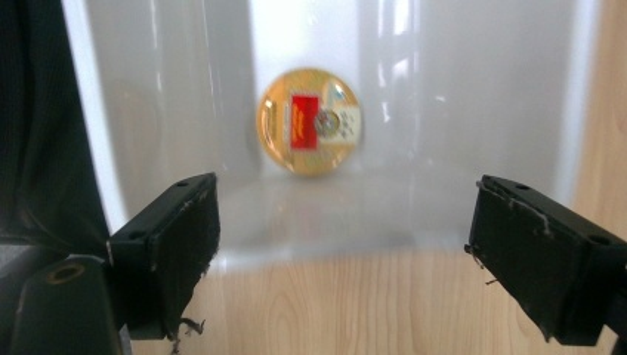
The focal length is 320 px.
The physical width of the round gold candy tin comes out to 0.072 m.
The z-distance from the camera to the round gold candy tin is 0.222 m.
